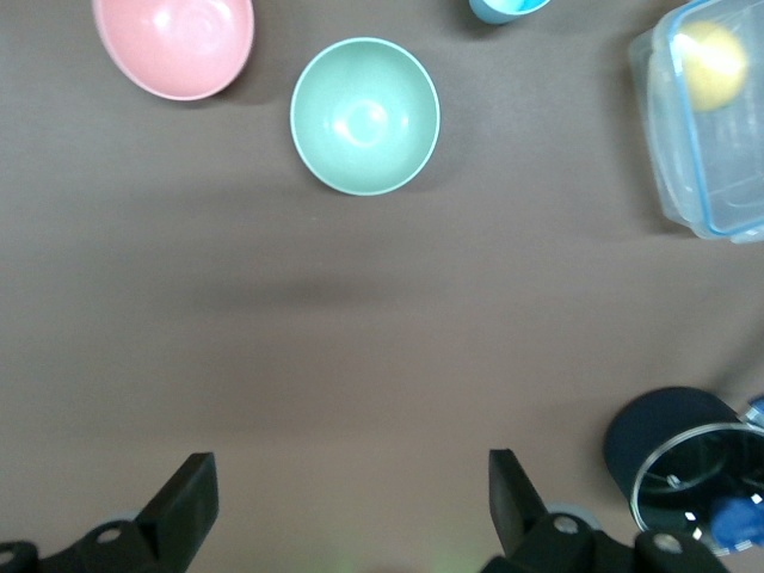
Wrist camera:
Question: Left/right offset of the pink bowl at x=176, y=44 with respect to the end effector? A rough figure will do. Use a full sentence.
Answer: The side-to-side move that centers the gripper on the pink bowl at x=176, y=44 is 0.19 m to the left.

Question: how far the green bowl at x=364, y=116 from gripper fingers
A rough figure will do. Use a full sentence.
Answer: The gap between the jaw tips and the green bowl at x=364, y=116 is about 0.38 m.

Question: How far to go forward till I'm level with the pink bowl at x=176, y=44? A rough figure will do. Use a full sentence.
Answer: Depth-wise, along the approach, the pink bowl at x=176, y=44 lies in front of the fingers by 0.31 m.

